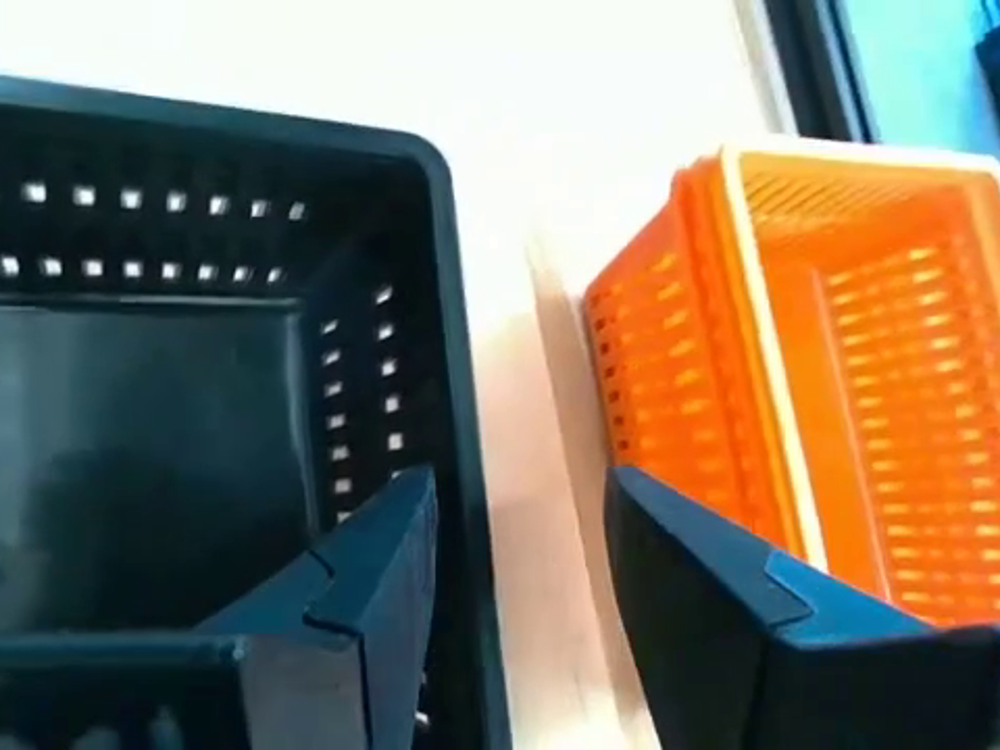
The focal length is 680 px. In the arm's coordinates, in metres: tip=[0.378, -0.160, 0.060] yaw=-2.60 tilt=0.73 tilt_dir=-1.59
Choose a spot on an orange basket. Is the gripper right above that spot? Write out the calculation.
Orange basket: pixel (823, 344)
Where the gripper would land: (387, 512)
Error right in the image ≈ 0.151 m
Error up in the image ≈ 0.060 m
Image right, in the arm's axes = (cos(yaw), sin(yaw)) = (cos(-2.60), sin(-2.60)) = (-0.857, -0.516)
Image up, in the arm's axes = (-sin(yaw), cos(yaw)) = (0.516, -0.857)
Move = error right × image right + error up × image up = 0.151 × (-0.857, -0.516) + 0.060 × (0.516, -0.857) = (-0.098, -0.129) m
New position = tip + move = (0.378, -0.160) + (-0.098, -0.129) = (0.280, -0.289) m
Distance to move = √((-0.098)² + (-0.129)²) = 0.162 m
Lined up (within 0.02 m)? 0.162 ≥ 0.02, so no
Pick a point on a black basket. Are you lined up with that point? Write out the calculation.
Black basket: pixel (126, 311)
Where the gripper would land: (387, 512)
Error right in the image ≈ -0.064 m
Error up in the image ≈ 0.043 m
Image right, in the arm's axes = (cos(yaw), sin(yaw)) = (cos(-2.60), sin(-2.60)) = (-0.857, -0.516)
Image up, in the arm's axes = (-sin(yaw), cos(yaw)) = (0.516, -0.857)
Move = error right × image right + error up × image up = -0.064 × (-0.857, -0.516) + 0.043 × (0.516, -0.857) = (0.077, -0.004) m
New position = tip + move = (0.378, -0.160) + (0.077, -0.004) = (0.455, -0.164) m
Distance to move = √(0.077² + (-0.004)²) = 0.077 m
Lined up (within 0.02 m)? 0.077 ≥ 0.02, so no
